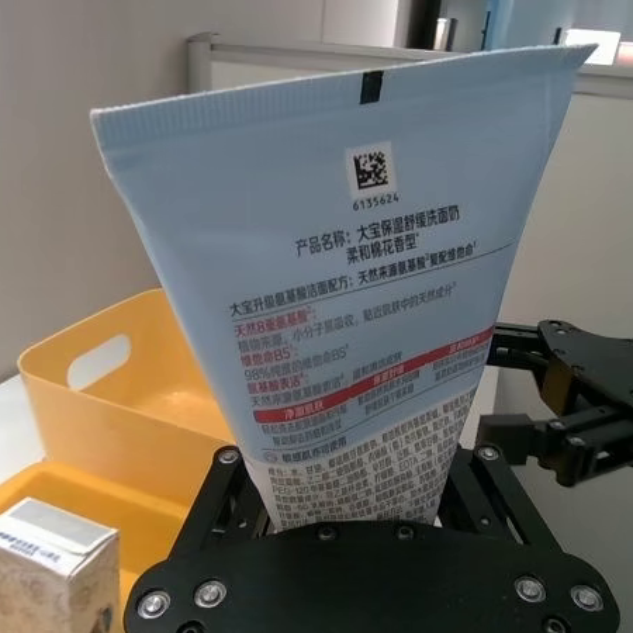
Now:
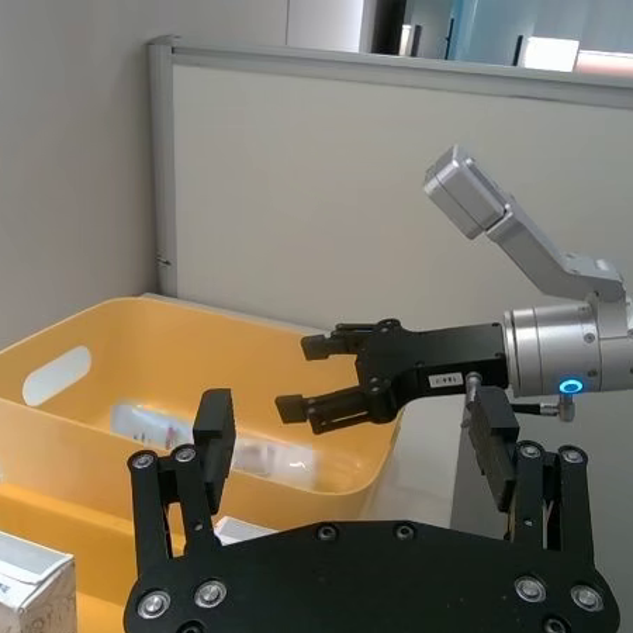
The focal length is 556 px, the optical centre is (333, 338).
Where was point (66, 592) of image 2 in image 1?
[111, 565]
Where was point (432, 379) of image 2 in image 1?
moved
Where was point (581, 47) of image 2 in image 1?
[623, 38]
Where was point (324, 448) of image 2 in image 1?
hidden
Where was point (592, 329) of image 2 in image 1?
moved
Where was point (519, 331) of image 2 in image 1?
moved
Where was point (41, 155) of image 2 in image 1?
[86, 150]
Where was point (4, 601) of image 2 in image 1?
[56, 569]
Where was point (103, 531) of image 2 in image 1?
[144, 509]
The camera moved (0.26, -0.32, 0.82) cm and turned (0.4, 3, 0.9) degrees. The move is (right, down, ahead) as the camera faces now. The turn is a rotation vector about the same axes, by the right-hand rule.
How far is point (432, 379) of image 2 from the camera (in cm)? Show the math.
In image 1: it moved, so can't triangulate
Estimated depth ≈ 33.9 cm
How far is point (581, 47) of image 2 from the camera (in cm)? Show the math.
In image 1: (623, 38)
Lens distortion: small
Corrected for the turn = (623, 38) rotated by (-0.4, -3, -0.9) degrees = (581, 46)
Parallax in y = 46 - 47 = -1 px, too small to triangulate
Estimated depth ≈ 209.3 cm
